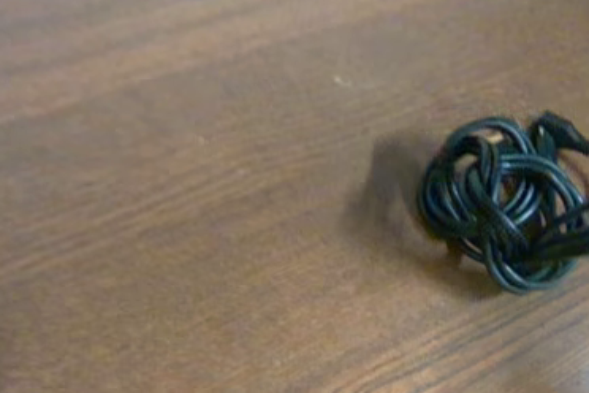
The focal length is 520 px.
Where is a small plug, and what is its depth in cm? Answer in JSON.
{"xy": [556, 125], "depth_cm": 36.2}
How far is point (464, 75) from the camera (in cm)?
39.5
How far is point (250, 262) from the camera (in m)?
0.30
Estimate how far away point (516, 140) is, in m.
0.32
